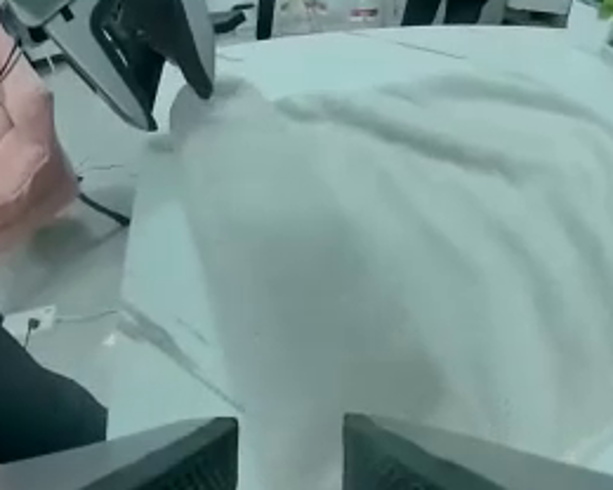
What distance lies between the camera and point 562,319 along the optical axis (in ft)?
0.558

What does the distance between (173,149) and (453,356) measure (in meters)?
0.258

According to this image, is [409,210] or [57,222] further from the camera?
[57,222]

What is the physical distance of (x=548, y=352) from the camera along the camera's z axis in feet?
0.521

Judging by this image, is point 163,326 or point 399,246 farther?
point 399,246

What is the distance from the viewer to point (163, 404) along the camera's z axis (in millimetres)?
153

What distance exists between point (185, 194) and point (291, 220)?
0.271ft

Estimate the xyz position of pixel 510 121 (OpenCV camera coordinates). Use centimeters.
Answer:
(18.8, -11.3, 29.5)

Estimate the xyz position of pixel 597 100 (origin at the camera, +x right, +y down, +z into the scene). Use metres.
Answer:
(0.331, -0.163, 0.325)

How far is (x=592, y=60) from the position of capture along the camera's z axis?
0.400m

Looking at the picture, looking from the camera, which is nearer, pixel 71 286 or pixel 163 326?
pixel 163 326

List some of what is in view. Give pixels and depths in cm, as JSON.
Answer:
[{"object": "towel", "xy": [489, 234], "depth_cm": 21.0}]

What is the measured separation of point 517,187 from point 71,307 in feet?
4.113

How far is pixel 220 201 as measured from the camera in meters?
0.237

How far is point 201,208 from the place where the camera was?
23.4 cm

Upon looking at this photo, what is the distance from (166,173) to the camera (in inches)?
10.35

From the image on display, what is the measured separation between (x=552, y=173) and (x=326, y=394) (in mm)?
241

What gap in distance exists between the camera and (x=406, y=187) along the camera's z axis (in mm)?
239
